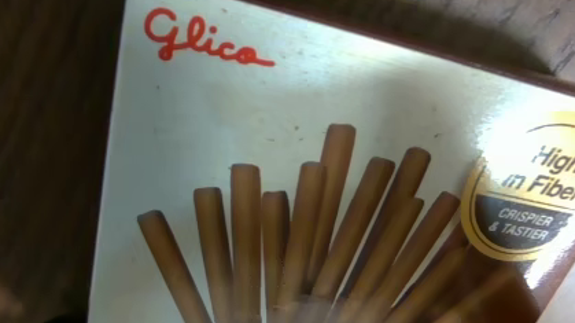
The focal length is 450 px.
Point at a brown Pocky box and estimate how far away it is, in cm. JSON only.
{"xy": [360, 187], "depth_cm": 7.0}
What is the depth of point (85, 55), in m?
0.073
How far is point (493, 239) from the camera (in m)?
0.074
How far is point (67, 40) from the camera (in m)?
0.072
